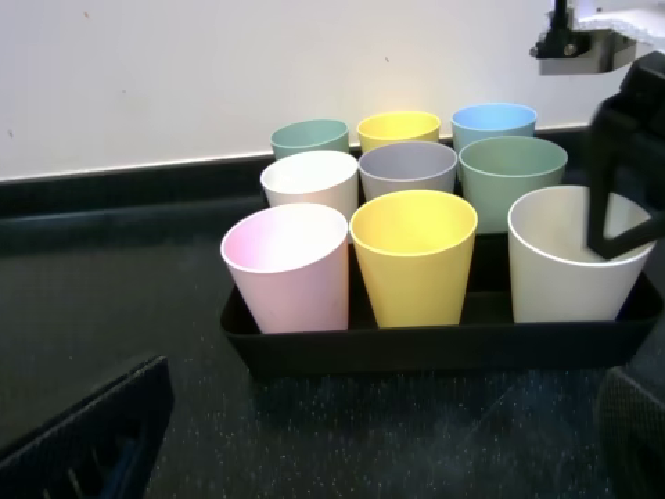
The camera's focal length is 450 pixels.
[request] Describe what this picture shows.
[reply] Nine cups in various colours stand in three rows in a black tray on a dark surface, with parts of a gripper at the edges.
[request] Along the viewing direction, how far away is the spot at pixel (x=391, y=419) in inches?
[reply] 10.1 in
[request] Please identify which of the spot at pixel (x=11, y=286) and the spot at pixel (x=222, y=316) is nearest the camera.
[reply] the spot at pixel (x=222, y=316)
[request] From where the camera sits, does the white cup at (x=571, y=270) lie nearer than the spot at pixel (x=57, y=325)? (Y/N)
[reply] Y
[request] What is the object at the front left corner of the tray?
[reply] A pink cup
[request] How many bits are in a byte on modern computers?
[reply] Eight
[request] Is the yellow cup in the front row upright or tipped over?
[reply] Upright
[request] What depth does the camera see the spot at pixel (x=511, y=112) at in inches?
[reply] 16.0 in
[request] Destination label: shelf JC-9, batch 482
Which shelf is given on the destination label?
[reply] JC-9
